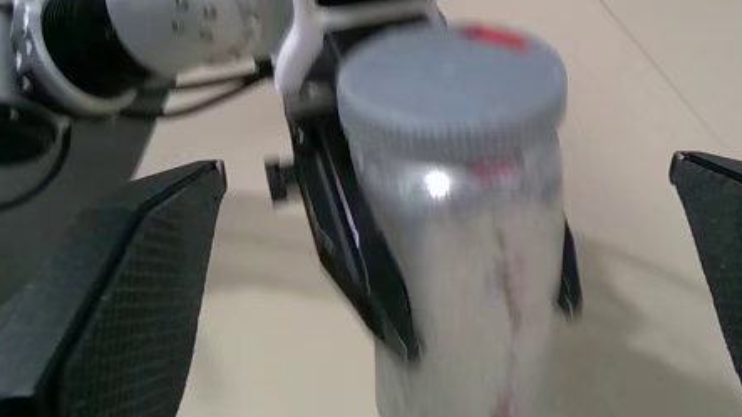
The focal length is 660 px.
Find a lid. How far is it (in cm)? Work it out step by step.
Pixel: (424, 91)
Opposite edges: (337, 92), (565, 92)
Size in the image = 565 - 337 = 228 px
Physical size ≈ 5.0 cm
Distance = focal length · physical size / size in the image = 660 · 5.0 / 228 = 14.5 cm
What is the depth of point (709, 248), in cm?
9.4
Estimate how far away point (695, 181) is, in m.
0.10
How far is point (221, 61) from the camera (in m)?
0.30
